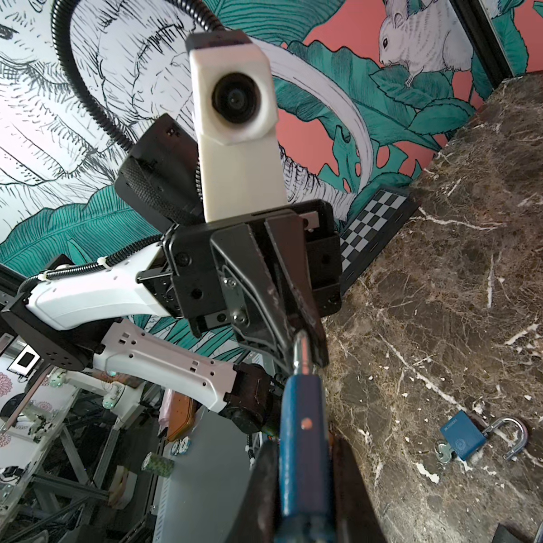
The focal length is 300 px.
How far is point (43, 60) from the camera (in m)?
0.516
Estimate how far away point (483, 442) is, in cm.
32.3
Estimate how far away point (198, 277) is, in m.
0.177
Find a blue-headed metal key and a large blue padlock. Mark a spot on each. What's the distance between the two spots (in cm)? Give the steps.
Blue-headed metal key: pixel (306, 468), depth ≈ 6.7 cm
Large blue padlock: pixel (465, 438), depth ≈ 33.0 cm
Gap in the image plane ≈ 21.5 cm
Depth gap = 33.0 - 6.7 = 26.3 cm
Straight-line distance = √(gap in the image plane² + depth gap²) = √(21.5² + 26.3²) = 34.0 cm
